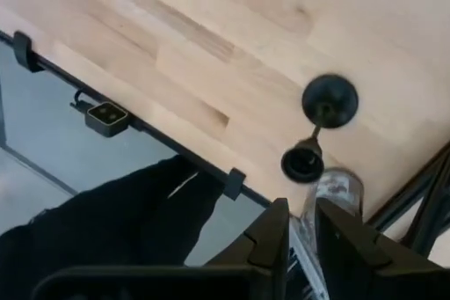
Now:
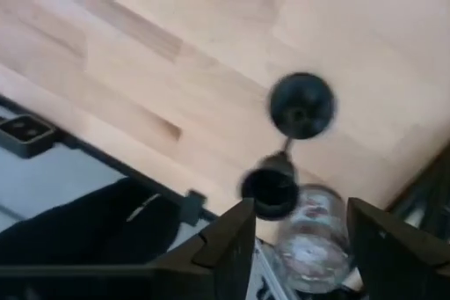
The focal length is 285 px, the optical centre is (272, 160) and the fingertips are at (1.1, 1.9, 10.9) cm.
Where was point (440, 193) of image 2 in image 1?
[442, 180]
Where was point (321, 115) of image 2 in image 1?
[345, 110]
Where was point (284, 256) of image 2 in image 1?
[309, 224]
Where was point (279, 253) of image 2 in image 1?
[305, 222]
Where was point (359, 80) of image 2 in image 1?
[379, 81]
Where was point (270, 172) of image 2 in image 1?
[303, 150]
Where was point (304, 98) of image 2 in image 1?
[331, 95]
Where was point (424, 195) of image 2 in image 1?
[430, 181]
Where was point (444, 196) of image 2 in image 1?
[445, 182]
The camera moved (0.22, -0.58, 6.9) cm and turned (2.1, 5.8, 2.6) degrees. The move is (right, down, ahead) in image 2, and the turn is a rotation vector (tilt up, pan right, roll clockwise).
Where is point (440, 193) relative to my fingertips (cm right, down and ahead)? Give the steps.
In image 1: (442, 180)
Lens distortion: small
With the camera's turn undone = (442, 180) rotated by (-2.1, -5.8, -2.6) degrees = (406, 182)
Disparity in x = 406 − 440 = -34 px
Pixels from centre = 406 − 272 = 134 px
Depth = (focal length × move right − pixels from centre × move ahead) / disparity = (285 × 0.22 − 134 × 6.9) / (-34) = (62.7 − 924.6) / (-34) = -861.9 / (-34) = 25.3 cm
Right of the camera = (x − centre x) × depth / focal length = (440 − 272) × 25.3 / 285 = 14.9 cm
Down from the camera = (y − centre y) × depth / focal length = (193 − 160) × 25.3 / 285 = 2.9 cm
Offset = (right, down, depth) − fingertips = (14.9, 2.9, 25.3) − (1.1, 1.9, 10.9) = (13.8, 1.0, 14.4) cm
Between the fingers? no
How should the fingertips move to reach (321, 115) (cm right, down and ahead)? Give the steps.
In image 1: (345, 110)
Lens distortion: small
With the camera's turn undone = (345, 110) rotated by (-2.1, -5.8, -2.6) degrees = (313, 119)
Disparity in x = 313 − 321 = -8 px, too small to triangulate
Depth by eye ≈ 28.5 cm
Right of the camera = (x − centre x) × depth / focal length = (321 − 272) × 28.5 / 285 = 4.9 cm
Down from the camera = (y − centre y) × depth / focal length = (115 − 160) × 28.5 / 285 = -4.5 cm
Offset = (right, down, depth) − fingertips = (4.9, -4.5, 28.5) − (1.1, 1.9, 10.9) = (3.8, -6.4, 17.6) cm
Between the fingers? no
